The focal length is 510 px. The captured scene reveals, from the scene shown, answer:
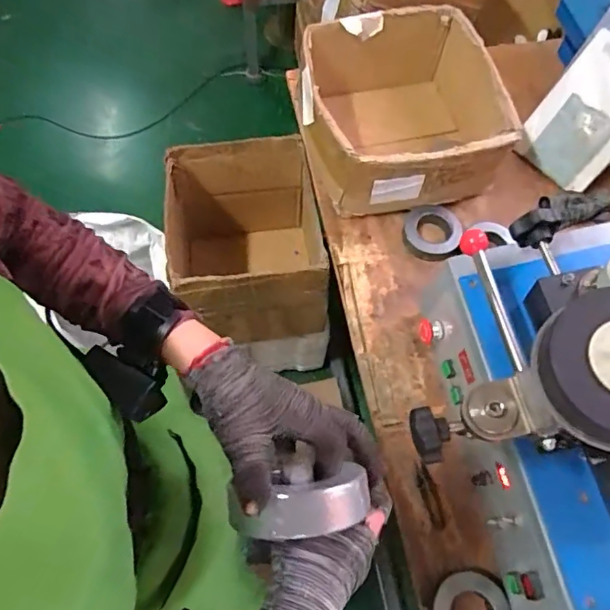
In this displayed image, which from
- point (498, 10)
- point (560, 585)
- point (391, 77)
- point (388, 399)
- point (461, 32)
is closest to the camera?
point (560, 585)

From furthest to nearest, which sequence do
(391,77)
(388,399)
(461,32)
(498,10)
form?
(498,10) > (391,77) > (461,32) > (388,399)

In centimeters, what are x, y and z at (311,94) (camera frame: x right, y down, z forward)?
(1.1, -36.3, 88.0)

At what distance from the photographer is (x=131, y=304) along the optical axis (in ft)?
1.303

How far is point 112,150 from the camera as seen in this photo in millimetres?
1844

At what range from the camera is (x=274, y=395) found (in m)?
0.373

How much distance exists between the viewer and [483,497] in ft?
2.412

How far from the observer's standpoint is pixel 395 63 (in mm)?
1031

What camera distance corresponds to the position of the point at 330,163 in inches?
35.34

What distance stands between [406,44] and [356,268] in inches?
17.99

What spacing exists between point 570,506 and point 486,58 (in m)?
0.739

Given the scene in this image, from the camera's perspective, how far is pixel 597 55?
92.8cm

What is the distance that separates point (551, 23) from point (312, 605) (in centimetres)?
159.3

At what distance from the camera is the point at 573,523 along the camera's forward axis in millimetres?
590

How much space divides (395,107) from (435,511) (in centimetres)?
78.3

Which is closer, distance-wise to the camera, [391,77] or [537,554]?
[537,554]

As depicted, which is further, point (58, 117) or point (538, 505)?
point (58, 117)

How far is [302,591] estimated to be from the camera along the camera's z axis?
1.091 ft

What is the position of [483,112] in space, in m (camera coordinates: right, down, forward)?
(0.332, -0.359, 0.953)

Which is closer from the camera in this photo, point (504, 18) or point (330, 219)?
point (330, 219)

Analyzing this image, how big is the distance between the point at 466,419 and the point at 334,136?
0.512m

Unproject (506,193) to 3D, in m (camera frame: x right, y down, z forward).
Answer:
(0.400, -0.222, 1.014)

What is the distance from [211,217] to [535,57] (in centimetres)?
81.8
